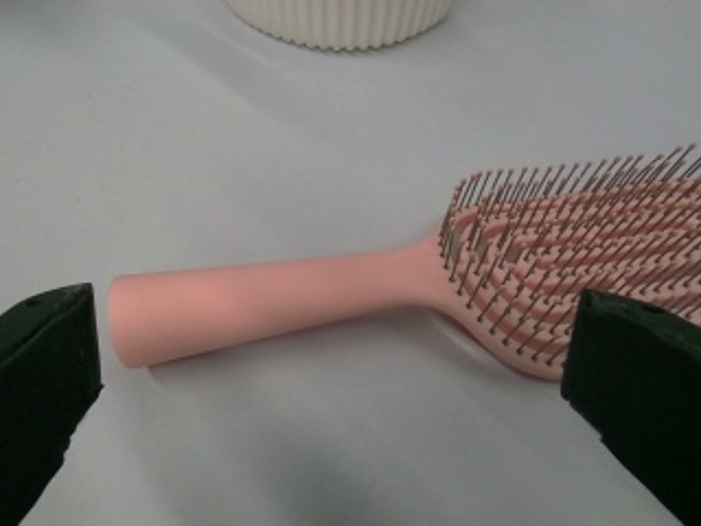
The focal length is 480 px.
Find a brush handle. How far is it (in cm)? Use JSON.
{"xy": [187, 312], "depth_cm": 14.5}
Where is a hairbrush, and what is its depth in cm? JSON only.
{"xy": [623, 224], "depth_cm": 16.4}
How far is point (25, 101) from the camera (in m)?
0.256
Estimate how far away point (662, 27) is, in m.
0.251
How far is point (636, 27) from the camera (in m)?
0.253
